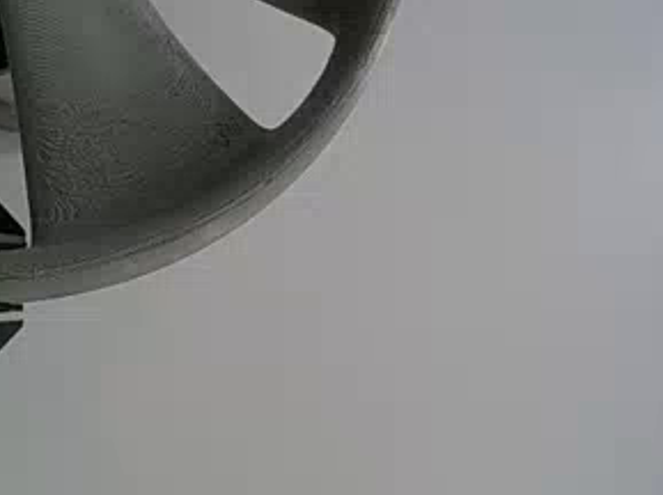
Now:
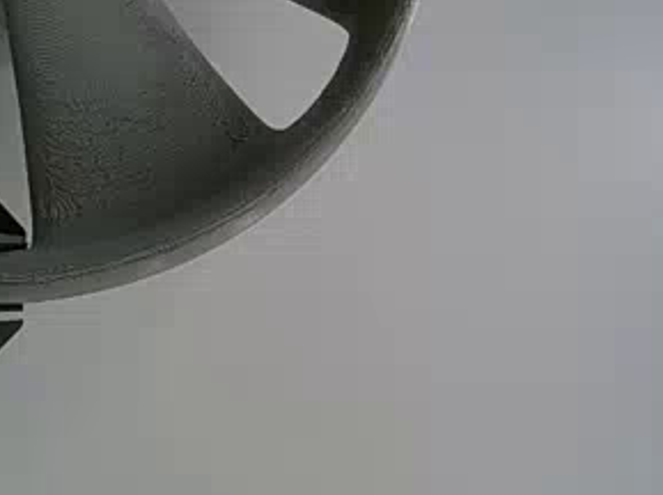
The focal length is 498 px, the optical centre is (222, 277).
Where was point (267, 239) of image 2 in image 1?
[208, 285]
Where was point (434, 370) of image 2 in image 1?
[346, 390]
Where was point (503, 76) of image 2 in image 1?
[411, 153]
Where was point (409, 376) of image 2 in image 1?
[324, 395]
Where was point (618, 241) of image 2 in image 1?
[514, 289]
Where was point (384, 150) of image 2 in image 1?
[306, 215]
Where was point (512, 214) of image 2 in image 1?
[417, 266]
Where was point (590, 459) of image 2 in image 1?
[484, 470]
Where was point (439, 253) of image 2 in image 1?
[351, 297]
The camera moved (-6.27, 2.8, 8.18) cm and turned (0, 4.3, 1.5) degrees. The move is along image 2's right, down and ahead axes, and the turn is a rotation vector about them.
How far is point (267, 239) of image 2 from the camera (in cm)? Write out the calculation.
Match in image 1: (208, 285)
Lens distortion: small
Without the rotation = (208, 285) rotated by (0, -4.3, -1.5) degrees = (171, 286)
Shift in x = 171 - 267 = -96 px
Pixels from centre = 171 - 222 = -51 px
Depth = (focal length × move right - pixels from centre × move ahead) / shift = (498 × (-6.27) - (-51) × 8.18) / (-96) = (-3122.46 - (-417.18)) / (-96) = -2705.28 / (-96) = 28.2 cm
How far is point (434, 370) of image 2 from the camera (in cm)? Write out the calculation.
Match in image 1: (346, 390)
Lens distortion: small
Without the rotation = (346, 390) rotated by (0, -4.3, -1.5) degrees = (310, 385)
Shift in x = 310 - 434 = -124 px
Pixels from centre = 310 - 222 = 88 px
Depth = (focal length × move right - pixels from centre × move ahead) / shift = (498 × (-6.27) - 88 × 8.18) / (-124) = (-3122.46 - 719.84) / (-124) = -3842.3 / (-124) = 31.0 cm
